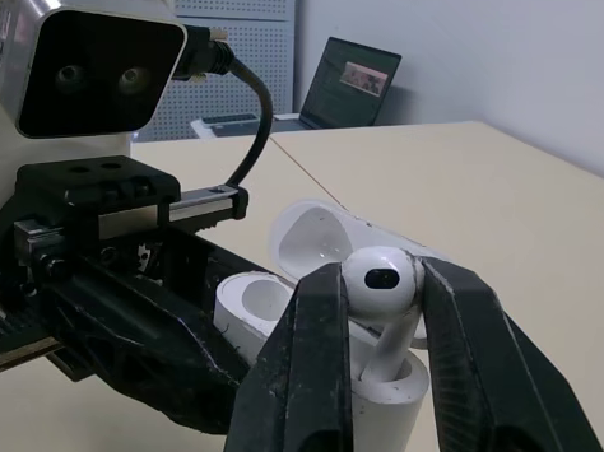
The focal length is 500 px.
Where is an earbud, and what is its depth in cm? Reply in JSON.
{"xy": [380, 282], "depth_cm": 9.1}
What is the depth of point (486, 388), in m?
0.063
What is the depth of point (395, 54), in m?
1.061
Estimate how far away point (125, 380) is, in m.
0.104
